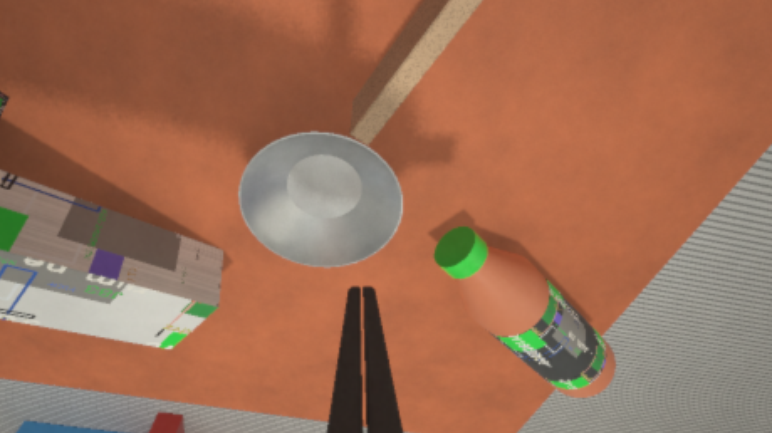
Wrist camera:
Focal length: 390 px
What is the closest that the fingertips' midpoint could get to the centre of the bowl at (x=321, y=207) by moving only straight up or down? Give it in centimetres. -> Roughly 2.9 cm.
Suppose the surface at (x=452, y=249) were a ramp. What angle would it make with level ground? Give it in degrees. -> Roughly 90 deg.
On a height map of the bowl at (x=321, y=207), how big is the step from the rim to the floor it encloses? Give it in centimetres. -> Roughly 2.1 cm.
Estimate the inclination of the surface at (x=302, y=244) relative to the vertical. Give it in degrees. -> Roughly 48 deg.
